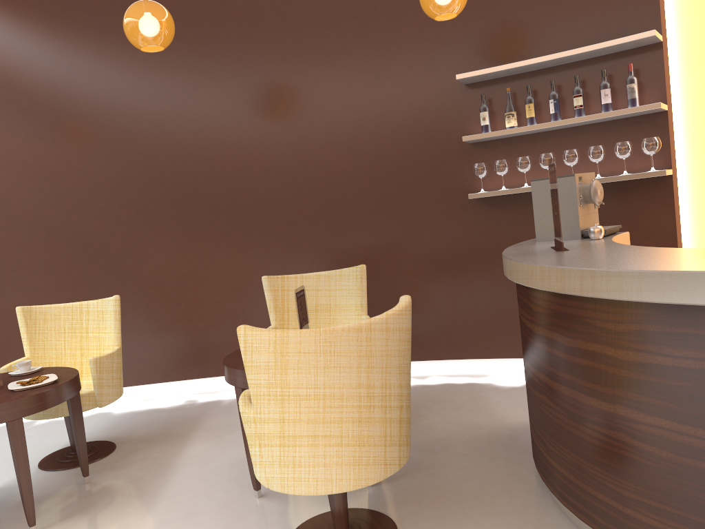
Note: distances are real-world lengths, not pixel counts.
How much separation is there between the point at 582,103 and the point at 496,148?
69 centimetres

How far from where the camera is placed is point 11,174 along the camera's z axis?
518 centimetres

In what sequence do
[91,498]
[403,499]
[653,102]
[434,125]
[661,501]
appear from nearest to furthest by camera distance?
[661,501] → [403,499] → [91,498] → [653,102] → [434,125]

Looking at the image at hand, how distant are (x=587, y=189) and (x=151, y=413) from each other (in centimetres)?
360

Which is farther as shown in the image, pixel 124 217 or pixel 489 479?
pixel 124 217

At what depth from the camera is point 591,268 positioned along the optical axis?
204cm

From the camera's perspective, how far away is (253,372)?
7.38 ft

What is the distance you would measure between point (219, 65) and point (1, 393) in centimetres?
311

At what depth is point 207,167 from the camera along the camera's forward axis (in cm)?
516

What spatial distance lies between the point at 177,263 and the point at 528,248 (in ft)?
10.7

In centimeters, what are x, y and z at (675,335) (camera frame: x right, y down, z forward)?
(98, 22, 186)

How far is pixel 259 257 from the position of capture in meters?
5.20

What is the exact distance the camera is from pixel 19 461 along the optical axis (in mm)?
2955

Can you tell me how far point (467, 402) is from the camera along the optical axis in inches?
164

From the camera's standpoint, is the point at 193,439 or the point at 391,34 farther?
the point at 391,34

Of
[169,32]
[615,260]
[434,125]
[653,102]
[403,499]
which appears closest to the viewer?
[615,260]

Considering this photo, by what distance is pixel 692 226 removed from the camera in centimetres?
473

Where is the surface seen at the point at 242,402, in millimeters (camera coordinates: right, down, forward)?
(-444, 559, 2471)

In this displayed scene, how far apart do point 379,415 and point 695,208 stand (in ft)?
11.9

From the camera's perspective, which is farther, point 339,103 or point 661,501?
point 339,103

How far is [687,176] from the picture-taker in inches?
185

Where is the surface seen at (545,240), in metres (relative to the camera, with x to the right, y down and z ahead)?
(1.05, -0.13, 3.31)

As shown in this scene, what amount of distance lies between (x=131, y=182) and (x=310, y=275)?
1944mm
